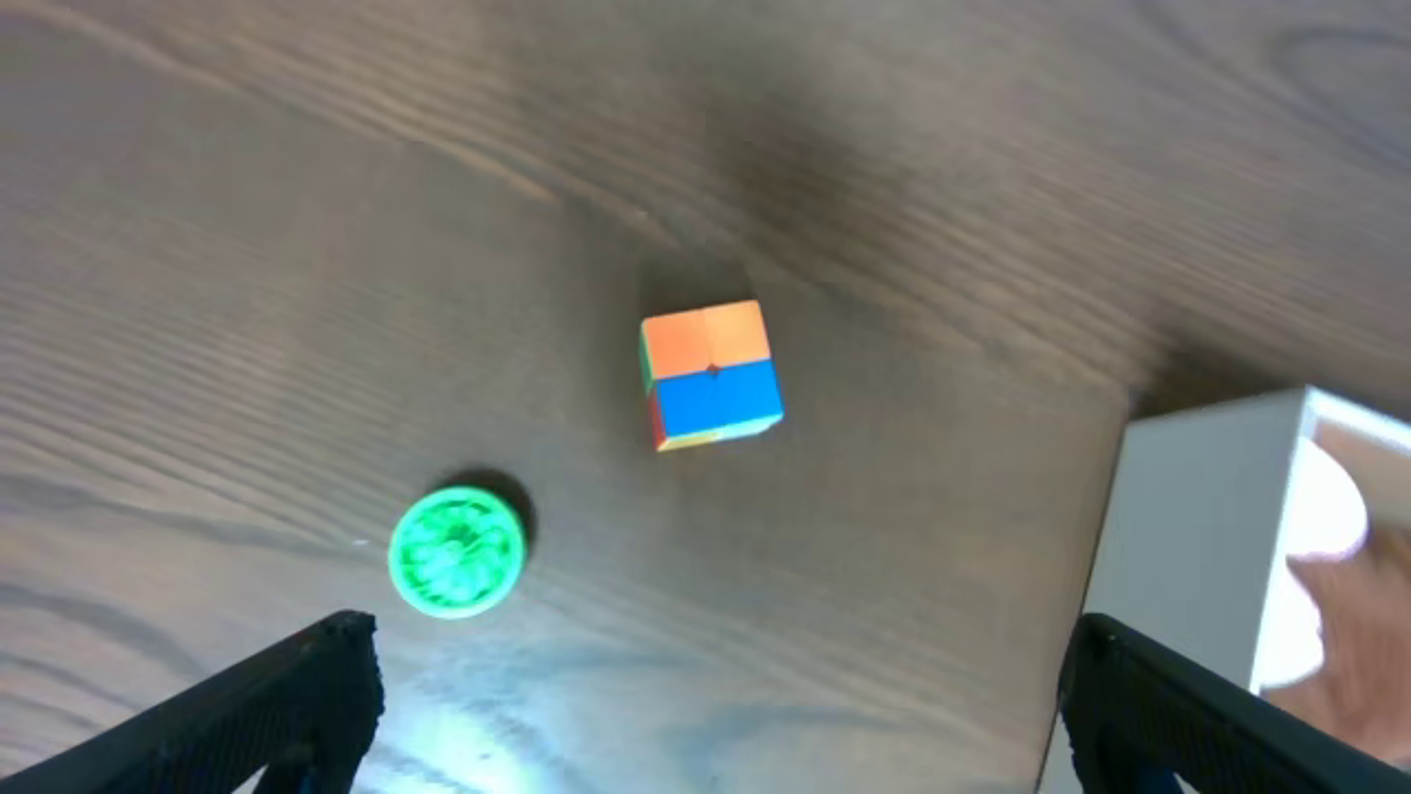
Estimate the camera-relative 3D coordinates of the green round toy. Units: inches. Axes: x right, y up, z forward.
[-4.0, -2.2, 11.3]
